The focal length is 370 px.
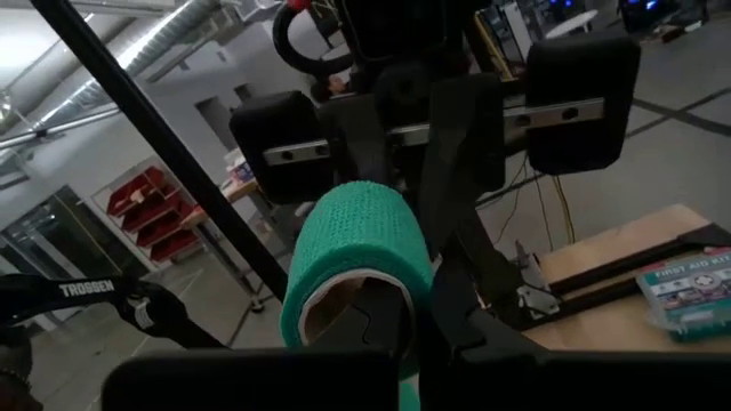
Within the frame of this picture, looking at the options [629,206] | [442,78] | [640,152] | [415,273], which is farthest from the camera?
[640,152]

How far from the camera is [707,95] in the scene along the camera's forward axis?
235.1 cm

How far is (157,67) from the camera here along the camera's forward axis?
173.23 inches

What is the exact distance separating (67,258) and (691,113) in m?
6.300

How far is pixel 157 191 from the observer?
14.868 ft

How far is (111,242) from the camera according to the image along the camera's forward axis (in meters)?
4.585

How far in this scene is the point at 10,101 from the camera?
3612mm

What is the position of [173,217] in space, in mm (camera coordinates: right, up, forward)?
(-2493, -128, 4661)

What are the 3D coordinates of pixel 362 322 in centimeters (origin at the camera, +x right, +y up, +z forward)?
(-0.1, -2.0, 6.5)

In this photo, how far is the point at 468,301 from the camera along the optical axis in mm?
73

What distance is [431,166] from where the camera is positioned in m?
0.138

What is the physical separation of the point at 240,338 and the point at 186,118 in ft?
9.954

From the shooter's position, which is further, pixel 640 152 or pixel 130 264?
pixel 130 264

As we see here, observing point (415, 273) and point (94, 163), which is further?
point (94, 163)

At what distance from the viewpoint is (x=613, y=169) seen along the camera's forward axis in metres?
2.254

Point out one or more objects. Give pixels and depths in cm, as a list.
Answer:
- box (685, 290): 54.9 cm

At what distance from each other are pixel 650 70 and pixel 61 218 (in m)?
6.376

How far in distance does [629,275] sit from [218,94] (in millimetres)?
4979
